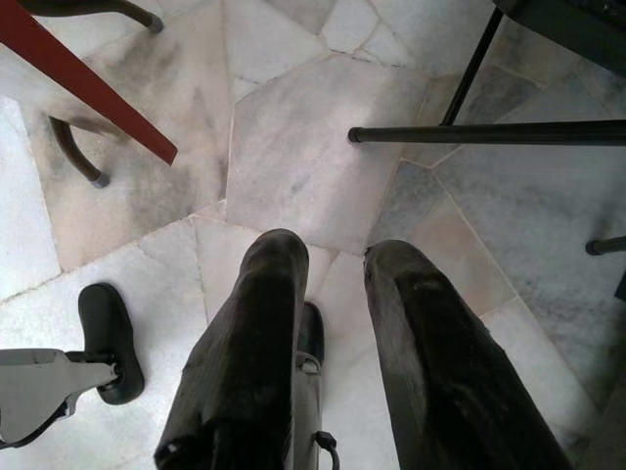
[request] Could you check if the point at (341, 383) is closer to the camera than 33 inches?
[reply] yes
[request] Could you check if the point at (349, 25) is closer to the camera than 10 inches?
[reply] no
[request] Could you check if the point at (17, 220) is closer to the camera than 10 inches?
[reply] no
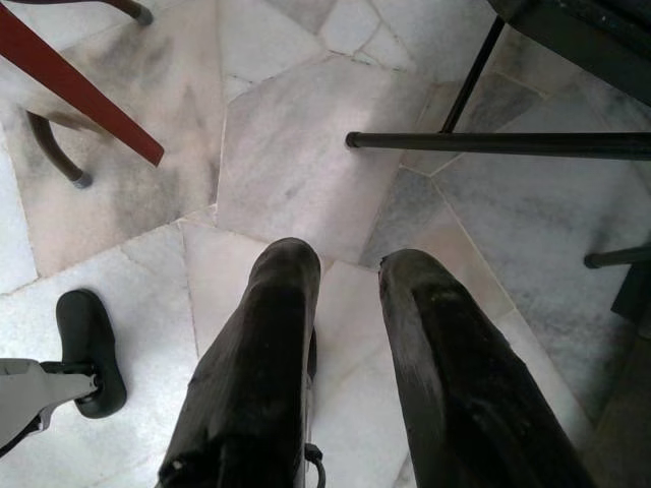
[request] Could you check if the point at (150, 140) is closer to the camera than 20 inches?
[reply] yes
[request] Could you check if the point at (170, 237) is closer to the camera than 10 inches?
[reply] no
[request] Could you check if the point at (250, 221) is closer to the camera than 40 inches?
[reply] yes
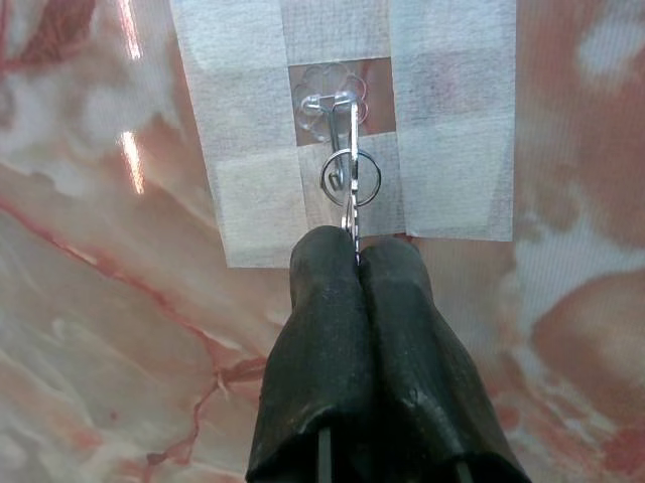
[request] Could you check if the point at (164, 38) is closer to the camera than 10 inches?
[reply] yes
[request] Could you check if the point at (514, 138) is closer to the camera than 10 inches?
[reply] yes
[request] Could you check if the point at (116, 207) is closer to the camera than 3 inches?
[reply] no
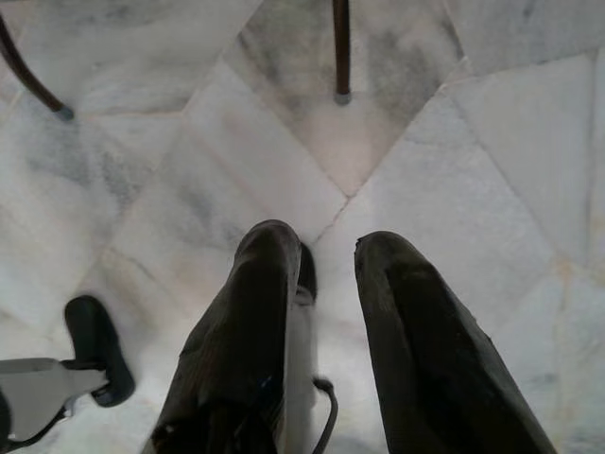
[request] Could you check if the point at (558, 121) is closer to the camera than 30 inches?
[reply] yes
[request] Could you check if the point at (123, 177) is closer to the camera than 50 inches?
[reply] yes
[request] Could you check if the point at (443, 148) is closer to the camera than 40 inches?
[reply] yes
